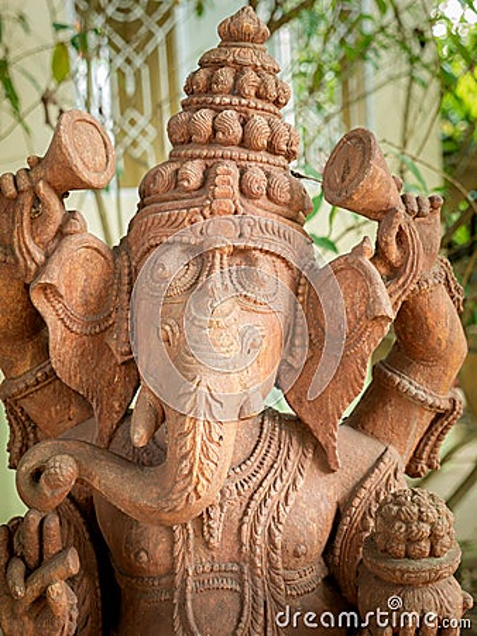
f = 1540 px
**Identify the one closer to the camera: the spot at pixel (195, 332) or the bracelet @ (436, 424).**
The spot at pixel (195, 332).

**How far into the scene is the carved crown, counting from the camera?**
1.63 m.

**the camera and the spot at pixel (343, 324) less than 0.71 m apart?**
No.

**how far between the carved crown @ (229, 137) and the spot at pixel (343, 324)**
0.23 m.

